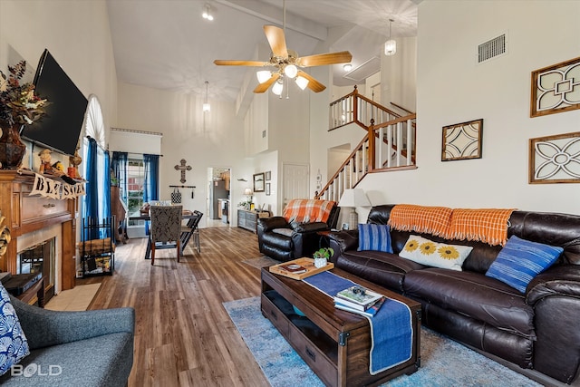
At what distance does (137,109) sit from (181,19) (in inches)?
126

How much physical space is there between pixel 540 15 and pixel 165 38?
658 cm

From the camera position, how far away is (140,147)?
669 centimetres

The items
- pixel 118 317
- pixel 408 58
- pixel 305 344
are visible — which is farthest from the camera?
pixel 408 58

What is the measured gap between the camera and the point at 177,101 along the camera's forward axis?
7855 millimetres

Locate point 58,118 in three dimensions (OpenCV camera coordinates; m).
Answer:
(-2.26, -0.74, 2.48)

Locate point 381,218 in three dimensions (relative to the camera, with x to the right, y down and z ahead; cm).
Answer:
(127, 35, 349)

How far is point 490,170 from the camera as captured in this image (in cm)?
280

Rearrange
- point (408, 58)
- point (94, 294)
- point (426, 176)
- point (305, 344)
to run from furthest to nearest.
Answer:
point (408, 58) → point (426, 176) → point (94, 294) → point (305, 344)

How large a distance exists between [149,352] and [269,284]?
1.02 metres

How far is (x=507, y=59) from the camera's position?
266cm

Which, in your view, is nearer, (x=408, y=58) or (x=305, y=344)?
(x=305, y=344)

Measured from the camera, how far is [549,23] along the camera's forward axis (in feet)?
7.77

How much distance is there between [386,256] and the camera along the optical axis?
283cm

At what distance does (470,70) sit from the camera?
9.76ft

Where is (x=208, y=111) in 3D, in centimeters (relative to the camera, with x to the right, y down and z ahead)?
(-263, -264, 820)

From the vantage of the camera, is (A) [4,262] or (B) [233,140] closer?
(A) [4,262]

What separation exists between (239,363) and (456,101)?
359 centimetres

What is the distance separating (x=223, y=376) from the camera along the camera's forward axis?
5.45 feet

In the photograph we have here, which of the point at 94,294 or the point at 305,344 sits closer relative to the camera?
the point at 305,344

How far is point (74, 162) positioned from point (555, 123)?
5.09 metres

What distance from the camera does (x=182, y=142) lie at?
789 cm

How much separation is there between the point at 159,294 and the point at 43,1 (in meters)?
3.07
